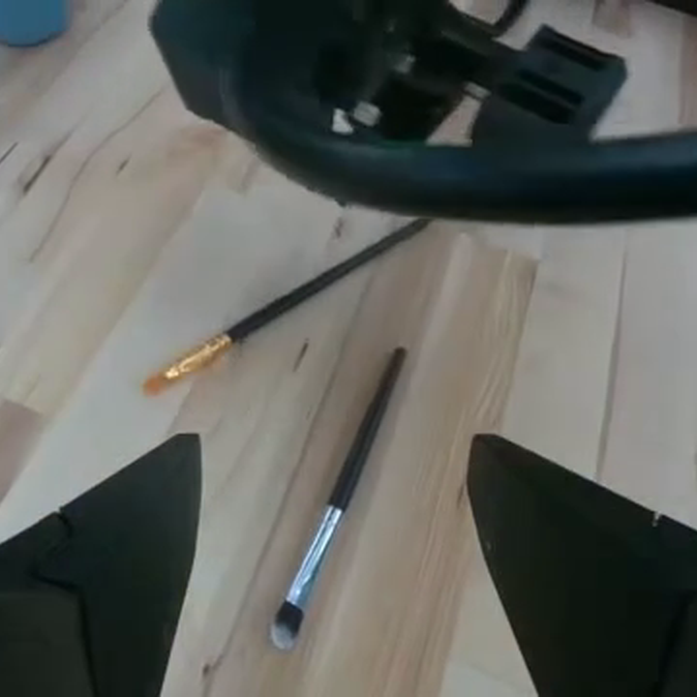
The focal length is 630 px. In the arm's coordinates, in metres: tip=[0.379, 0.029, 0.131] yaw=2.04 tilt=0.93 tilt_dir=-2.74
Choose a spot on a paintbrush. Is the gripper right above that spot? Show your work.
Paintbrush: pixel (289, 620)
Going straight down, the gripper lands at: (284, 618)
Offset right in the picture ≈ 0.001 m
Offset up in the picture ≈ 0.000 m
Picture right, in the arm's axes = (cos(yaw), sin(yaw)) = (cos(2.04), sin(2.04)) = (-0.452, 0.892)
Picture up, in the arm's axes = (-sin(yaw), cos(yaw)) = (-0.892, -0.452)
Move = offset right × picture right + offset up × picture up = 0.001 × (-0.452, 0.892) + 0.000 × (-0.892, -0.452) = (0.000, 0.001) m
Goal = tip + move = (0.379, 0.029) + (0.000, 0.001) = (0.379, 0.030) m
Distance to move = √(0.000² + 0.001²) = 0.001 m
Lined up (within 0.02 m)? 0.001 < 0.02, so yes
